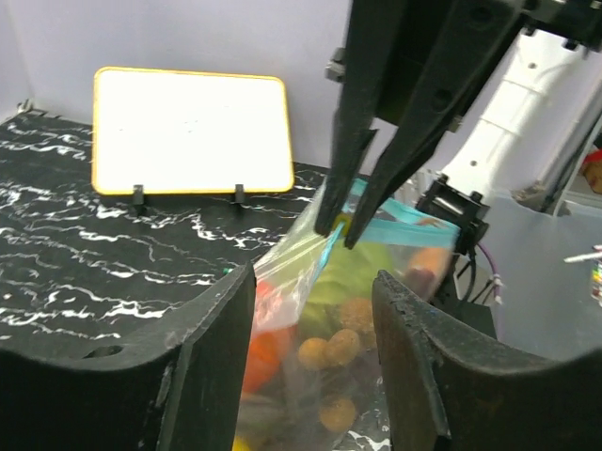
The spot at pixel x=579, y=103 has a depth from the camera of 67 centimeters.
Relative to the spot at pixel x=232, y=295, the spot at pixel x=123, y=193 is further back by 48 centimeters.
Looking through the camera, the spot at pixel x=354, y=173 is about 19 centimeters away.
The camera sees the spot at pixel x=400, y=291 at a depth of 12 centimeters.
